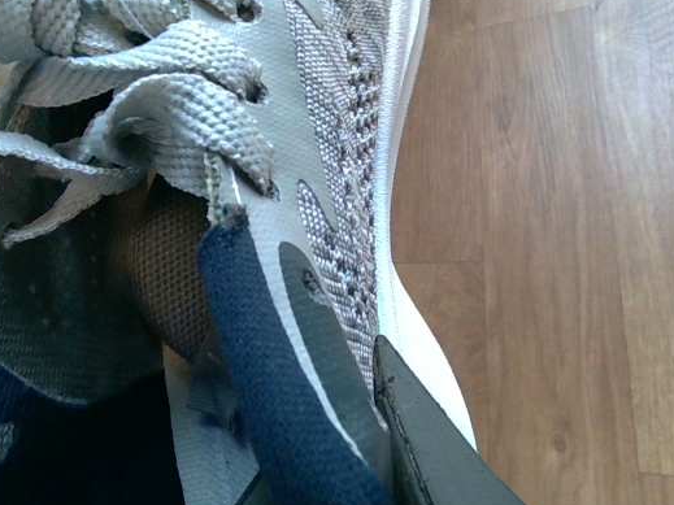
> Could you tell me how far apart the surface at (565,51) and the surface at (492,391) really are?
33.2 cm
> Report the depth value at the surface at (122,355).
10.7 cm
> What's the z-distance of the surface at (653,83) from the camera?
46.7 cm
> How far away from the viewer does the surface at (221,256) sit?
6.6 cm
